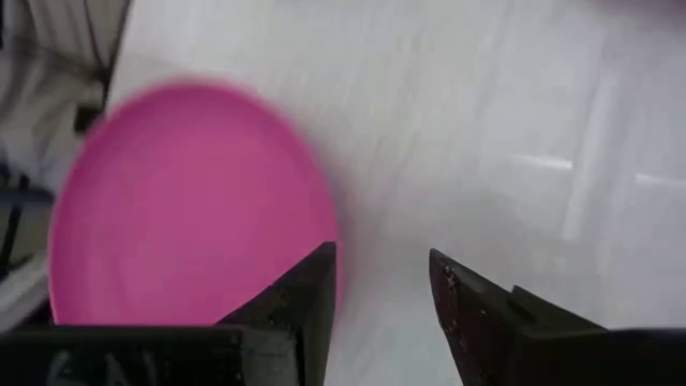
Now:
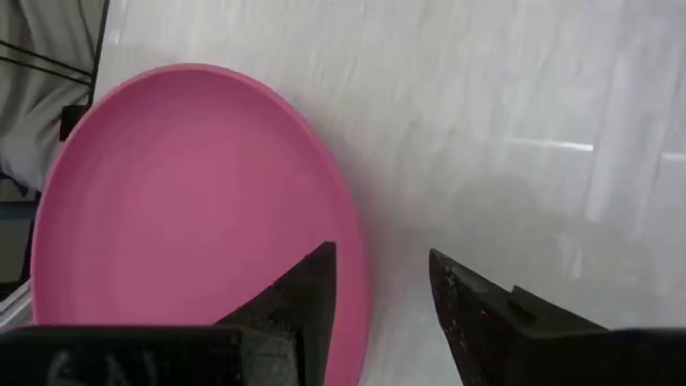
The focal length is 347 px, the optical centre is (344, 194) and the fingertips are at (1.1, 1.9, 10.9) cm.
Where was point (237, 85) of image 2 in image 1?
[239, 101]
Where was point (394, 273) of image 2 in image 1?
[374, 272]
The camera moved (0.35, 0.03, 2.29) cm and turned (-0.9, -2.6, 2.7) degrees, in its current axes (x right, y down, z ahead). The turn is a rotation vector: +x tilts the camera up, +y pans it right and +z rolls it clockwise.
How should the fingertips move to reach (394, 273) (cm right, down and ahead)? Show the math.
Same point in image 1: (374, 272)
Lens distortion: small
Without the rotation = (374, 272) rotated by (0.9, 2.6, -2.7) degrees = (393, 265)
Disparity in y = 265 − 273 = -8 px, too small to triangulate
Depth by eye ≈ 12.5 cm
Right of the camera = (x − centre x) × depth ÷ focal length = (394 − 344) × 12.5 ÷ 347 = 1.8 cm
Down from the camera = (y − centre y) × depth ÷ focal length = (273 − 194) × 12.5 ÷ 347 = 2.8 cm
Offset = (right, down, depth) − fingertips = (1.8, 2.8, 12.5) − (1.1, 1.9, 10.9) = (0.7, 0.9, 1.6) cm
Would the fingertips close on that exact spot? maybe
